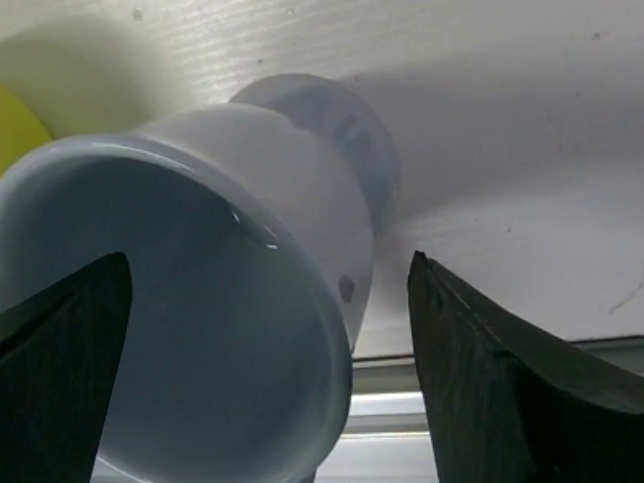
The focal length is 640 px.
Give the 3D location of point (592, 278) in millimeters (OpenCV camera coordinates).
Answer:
(81, 11, 197)

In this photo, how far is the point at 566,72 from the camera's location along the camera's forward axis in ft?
0.564

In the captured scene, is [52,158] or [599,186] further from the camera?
[599,186]

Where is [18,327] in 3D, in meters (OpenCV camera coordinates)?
(-0.047, 0.013, 0.099)

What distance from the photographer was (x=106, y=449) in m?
0.150

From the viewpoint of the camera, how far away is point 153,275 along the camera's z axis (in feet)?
0.562

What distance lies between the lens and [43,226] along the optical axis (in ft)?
0.449

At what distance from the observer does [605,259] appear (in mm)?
193

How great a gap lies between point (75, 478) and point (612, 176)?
0.505ft

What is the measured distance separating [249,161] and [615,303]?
133 millimetres

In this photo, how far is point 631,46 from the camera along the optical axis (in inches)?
6.48

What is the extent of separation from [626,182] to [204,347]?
125 millimetres

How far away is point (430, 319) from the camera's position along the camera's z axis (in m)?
0.129

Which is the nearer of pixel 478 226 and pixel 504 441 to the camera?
pixel 504 441

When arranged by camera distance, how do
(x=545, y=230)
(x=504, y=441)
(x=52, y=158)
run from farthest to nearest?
1. (x=545, y=230)
2. (x=52, y=158)
3. (x=504, y=441)

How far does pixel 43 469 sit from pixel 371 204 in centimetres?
13.0

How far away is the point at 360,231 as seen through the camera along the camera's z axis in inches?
5.98

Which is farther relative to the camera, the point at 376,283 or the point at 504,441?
the point at 376,283

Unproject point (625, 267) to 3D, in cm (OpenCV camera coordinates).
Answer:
(8.9, 0.7, 19.2)

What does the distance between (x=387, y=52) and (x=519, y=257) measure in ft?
0.244

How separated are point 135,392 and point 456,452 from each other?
0.273 feet

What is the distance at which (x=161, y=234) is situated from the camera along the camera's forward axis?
0.567 ft

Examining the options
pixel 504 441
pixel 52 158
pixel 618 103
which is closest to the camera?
pixel 504 441
